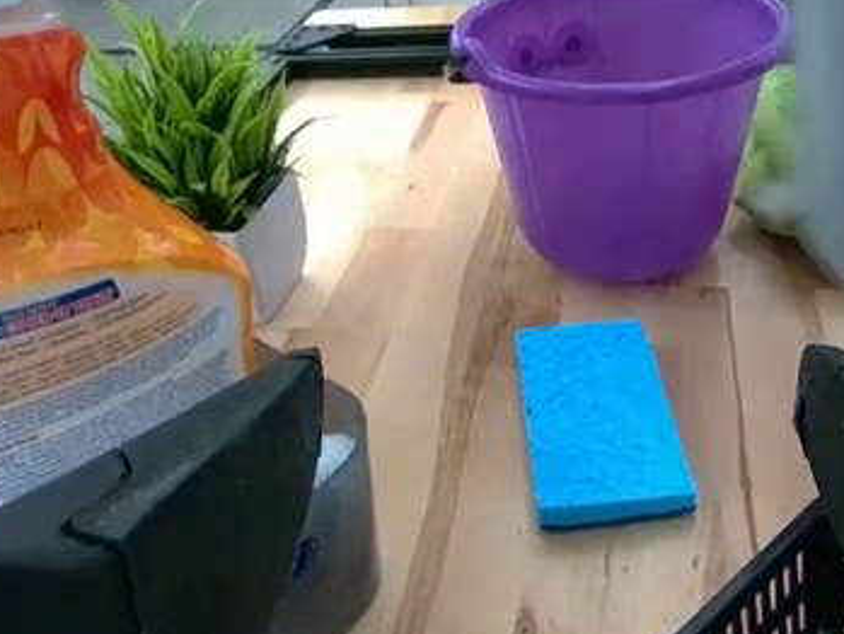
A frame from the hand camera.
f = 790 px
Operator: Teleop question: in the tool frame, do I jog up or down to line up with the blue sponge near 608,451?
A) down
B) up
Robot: A
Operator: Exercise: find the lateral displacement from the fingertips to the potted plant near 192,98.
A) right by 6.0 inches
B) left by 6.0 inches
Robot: B
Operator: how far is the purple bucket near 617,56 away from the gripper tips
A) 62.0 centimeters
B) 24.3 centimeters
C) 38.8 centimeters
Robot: C
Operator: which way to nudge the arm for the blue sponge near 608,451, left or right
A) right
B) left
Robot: A
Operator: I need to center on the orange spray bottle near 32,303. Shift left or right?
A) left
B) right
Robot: A
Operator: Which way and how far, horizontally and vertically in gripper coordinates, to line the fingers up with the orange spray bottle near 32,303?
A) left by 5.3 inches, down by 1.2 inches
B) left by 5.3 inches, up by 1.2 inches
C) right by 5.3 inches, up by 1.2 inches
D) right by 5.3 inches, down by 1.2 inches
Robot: A
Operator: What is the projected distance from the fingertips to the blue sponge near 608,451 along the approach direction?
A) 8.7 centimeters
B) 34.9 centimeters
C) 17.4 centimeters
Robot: C
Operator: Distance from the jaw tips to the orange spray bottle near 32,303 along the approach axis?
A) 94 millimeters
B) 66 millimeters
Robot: A
